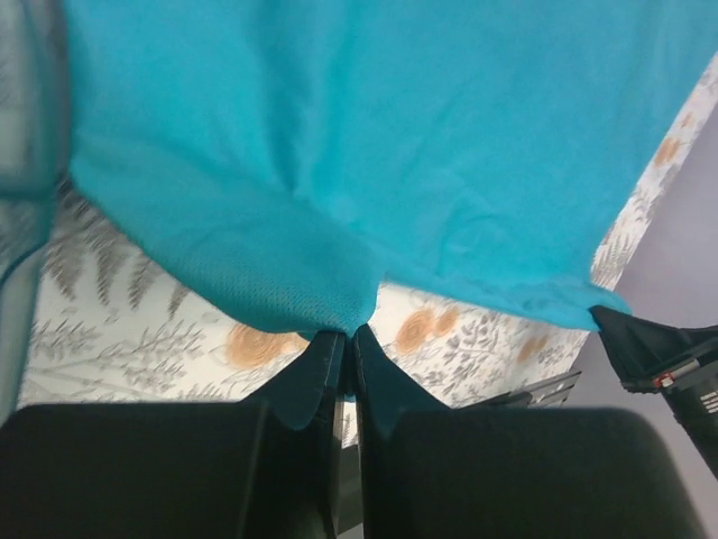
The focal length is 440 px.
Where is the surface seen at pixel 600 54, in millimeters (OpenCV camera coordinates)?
(198, -173, 343)

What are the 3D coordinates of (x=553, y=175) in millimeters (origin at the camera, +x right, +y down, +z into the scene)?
(179, -86, 384)

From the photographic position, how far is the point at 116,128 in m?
0.155

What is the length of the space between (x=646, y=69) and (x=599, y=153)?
8.6cm

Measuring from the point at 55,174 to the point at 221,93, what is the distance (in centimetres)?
6.7

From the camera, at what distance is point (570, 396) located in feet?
2.533

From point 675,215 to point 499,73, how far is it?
549 mm

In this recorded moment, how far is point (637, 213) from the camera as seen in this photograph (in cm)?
59.0

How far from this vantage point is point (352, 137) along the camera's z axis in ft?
0.741

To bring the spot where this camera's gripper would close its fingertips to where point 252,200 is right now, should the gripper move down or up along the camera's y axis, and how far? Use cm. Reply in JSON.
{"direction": "up", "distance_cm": 4.9}

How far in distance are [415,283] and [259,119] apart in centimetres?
16.6

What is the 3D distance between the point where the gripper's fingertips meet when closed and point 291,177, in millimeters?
90

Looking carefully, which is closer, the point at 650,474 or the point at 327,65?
the point at 650,474

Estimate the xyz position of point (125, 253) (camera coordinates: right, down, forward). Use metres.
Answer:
(-0.091, -0.008, 0.177)

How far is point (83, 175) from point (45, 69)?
0.111ft

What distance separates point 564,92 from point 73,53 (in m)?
0.328

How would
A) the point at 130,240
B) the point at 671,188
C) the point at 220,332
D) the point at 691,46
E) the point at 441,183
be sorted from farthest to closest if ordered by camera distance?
1. the point at 671,188
2. the point at 691,46
3. the point at 441,183
4. the point at 220,332
5. the point at 130,240

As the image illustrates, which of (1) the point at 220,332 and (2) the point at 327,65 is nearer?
(2) the point at 327,65

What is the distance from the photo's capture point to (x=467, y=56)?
0.252m

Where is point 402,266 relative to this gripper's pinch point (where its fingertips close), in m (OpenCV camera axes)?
(0.036, -0.023, 0.143)

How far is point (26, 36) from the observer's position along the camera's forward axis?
130 millimetres

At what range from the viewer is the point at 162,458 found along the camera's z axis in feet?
0.102

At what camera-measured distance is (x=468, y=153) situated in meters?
0.294

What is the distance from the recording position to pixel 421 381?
15.56 inches

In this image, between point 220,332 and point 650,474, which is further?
point 220,332

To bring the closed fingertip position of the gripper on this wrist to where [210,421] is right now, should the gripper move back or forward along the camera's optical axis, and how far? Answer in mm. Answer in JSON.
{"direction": "back", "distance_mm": 117}

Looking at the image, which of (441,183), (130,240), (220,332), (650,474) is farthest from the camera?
(441,183)
